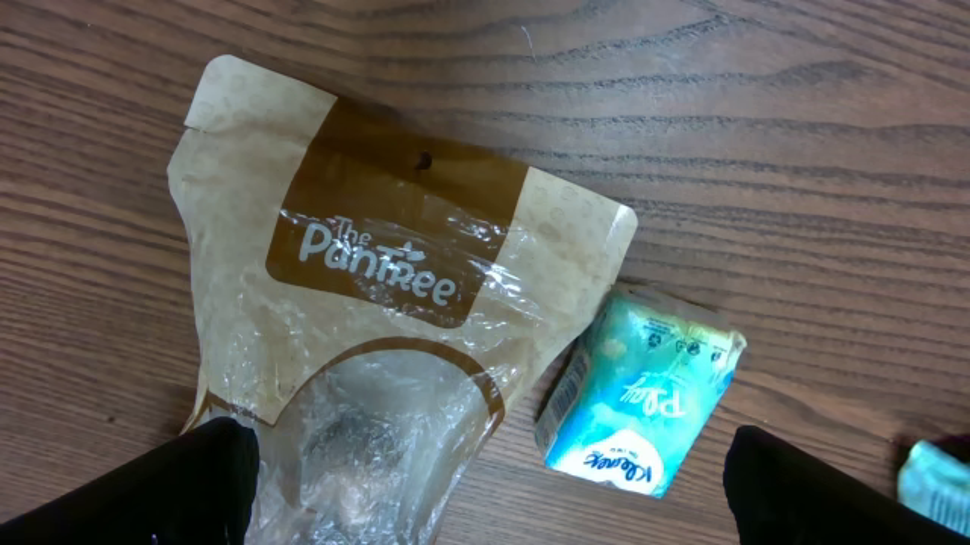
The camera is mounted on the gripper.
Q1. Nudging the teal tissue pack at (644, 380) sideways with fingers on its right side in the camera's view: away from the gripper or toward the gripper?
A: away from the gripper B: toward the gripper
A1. B: toward the gripper

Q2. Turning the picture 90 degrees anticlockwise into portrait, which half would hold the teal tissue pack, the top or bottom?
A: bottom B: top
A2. B: top

